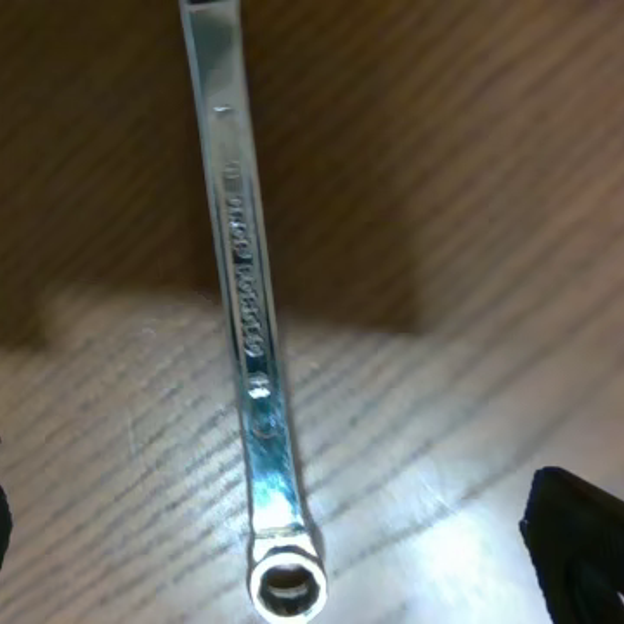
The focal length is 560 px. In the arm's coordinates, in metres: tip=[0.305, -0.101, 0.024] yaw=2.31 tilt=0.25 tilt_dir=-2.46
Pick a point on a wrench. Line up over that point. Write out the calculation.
Wrench: at (288, 586)
Where the gripper would land: (260, 434)
Offset right in the picture ≈ 0.007 m
Offset up in the picture ≈ -0.040 m
Picture right, in the arm's axes = (cos(yaw), sin(yaw)) = (cos(2.31), sin(2.31)) = (-0.674, 0.739)
Picture up, in the arm's axes = (-sin(yaw), cos(yaw)) = (-0.739, -0.674)
Move = offset right × picture right + offset up × picture up = 0.007 × (-0.674, 0.739) + (-0.040) × (-0.739, -0.674) = (0.025, 0.032) m
New position = tip + move = (0.305, -0.101) + (0.025, 0.032) = (0.330, -0.069) m
Length of the move = √(0.025² + 0.032²) = 0.041 m
Lined up already (within 0.02 m)? 0.041 ≥ 0.02, so no
